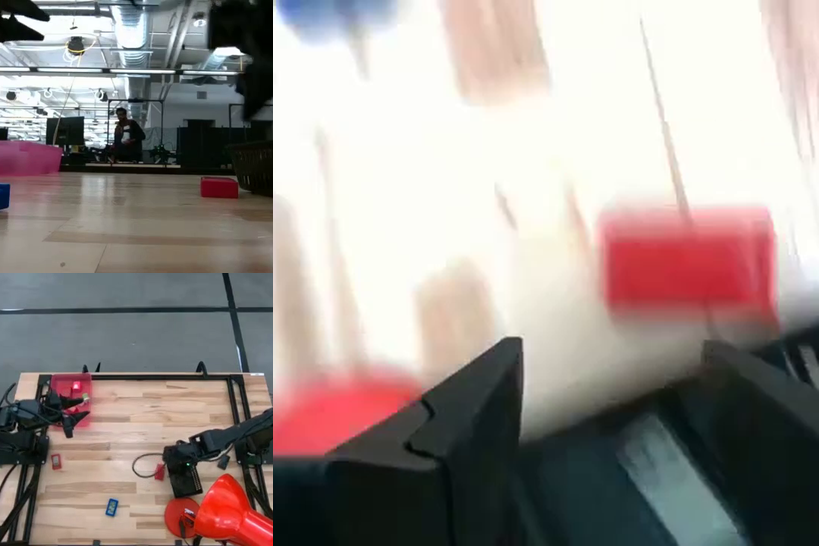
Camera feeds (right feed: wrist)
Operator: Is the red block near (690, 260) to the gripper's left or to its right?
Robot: right
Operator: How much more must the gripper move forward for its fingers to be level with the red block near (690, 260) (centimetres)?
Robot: 7.9
